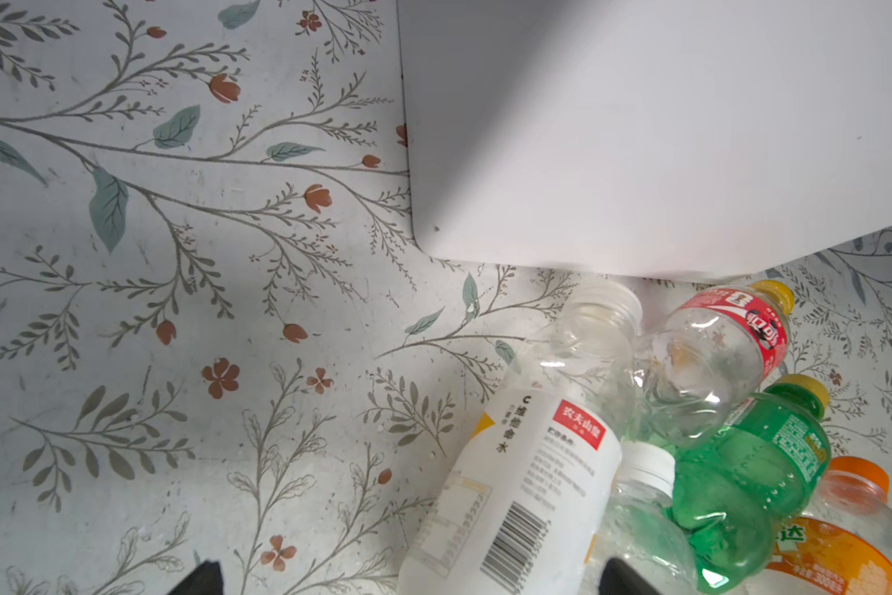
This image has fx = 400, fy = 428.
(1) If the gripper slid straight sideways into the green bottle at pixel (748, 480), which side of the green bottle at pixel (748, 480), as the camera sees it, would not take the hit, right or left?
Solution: right
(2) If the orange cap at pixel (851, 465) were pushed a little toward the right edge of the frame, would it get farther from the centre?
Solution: yes
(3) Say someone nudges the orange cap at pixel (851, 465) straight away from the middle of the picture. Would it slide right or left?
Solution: right
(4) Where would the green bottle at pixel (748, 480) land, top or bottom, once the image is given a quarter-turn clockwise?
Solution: bottom
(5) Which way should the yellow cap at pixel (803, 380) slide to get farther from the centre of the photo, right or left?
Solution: right
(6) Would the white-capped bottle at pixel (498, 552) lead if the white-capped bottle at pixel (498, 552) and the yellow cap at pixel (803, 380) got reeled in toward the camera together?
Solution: yes
